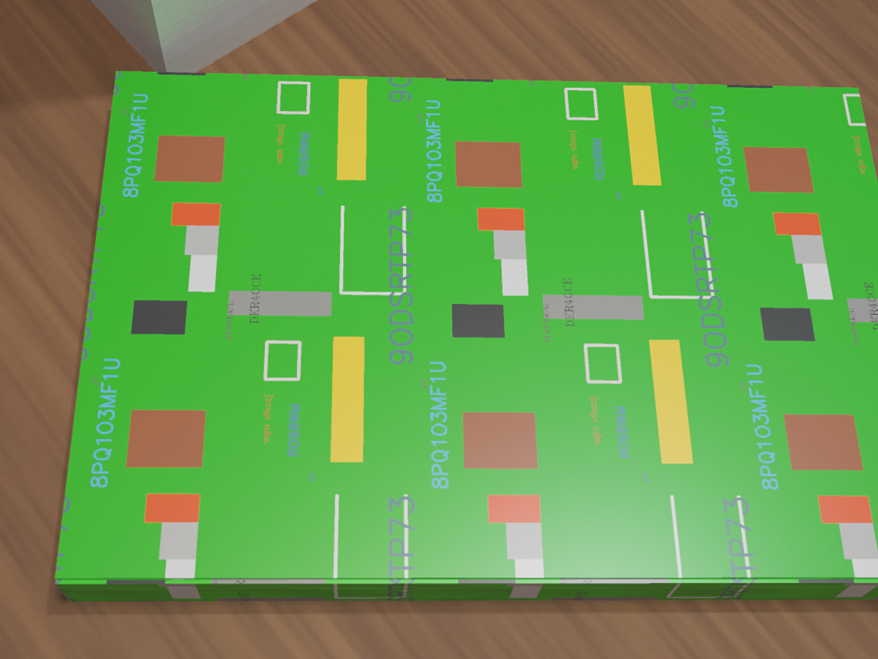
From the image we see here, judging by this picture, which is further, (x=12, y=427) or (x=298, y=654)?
(x=12, y=427)

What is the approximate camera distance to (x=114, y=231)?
1.063 ft

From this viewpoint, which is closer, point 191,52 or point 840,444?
point 840,444

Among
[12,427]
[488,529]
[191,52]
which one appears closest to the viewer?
[488,529]

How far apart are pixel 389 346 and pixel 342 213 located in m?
0.04

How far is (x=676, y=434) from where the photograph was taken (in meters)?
0.31

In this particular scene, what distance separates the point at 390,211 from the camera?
0.33m

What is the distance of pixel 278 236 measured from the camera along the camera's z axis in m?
0.33

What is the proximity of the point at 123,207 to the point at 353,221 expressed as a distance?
0.06 metres

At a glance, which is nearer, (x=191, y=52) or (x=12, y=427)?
(x=12, y=427)

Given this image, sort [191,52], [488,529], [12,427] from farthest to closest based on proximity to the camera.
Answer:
[191,52], [12,427], [488,529]

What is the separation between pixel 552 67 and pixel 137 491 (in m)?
0.18

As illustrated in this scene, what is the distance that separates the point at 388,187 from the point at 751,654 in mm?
149

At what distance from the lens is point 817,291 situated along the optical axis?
1.077 feet

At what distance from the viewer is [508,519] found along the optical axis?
0.970 ft

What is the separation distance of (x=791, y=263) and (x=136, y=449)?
6.84 inches

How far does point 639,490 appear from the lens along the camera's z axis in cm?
30.1

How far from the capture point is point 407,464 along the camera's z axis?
0.985 feet

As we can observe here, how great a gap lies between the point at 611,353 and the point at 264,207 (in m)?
0.10

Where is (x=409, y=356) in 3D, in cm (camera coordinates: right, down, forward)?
(-0.7, 0.7, 31.3)

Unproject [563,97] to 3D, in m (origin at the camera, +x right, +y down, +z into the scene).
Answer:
(0.035, -0.065, 0.351)

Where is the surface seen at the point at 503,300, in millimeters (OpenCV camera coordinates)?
(16, -7, 322)

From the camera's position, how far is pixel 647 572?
0.29m
